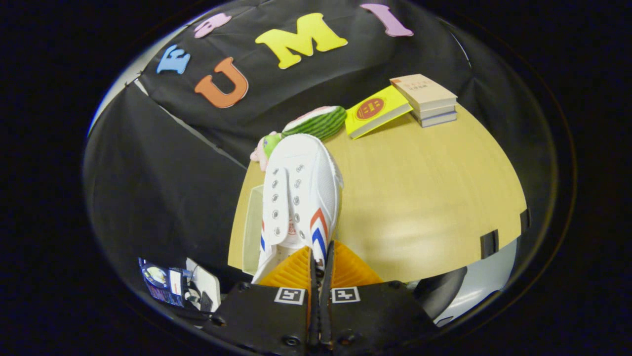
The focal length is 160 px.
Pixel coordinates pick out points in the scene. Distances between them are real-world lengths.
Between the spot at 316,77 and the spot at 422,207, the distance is 74.4 cm.
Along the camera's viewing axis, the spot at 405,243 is 32.2 cm out.
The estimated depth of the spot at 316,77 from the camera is 60.1 cm.
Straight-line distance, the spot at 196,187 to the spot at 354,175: 97.8 cm.
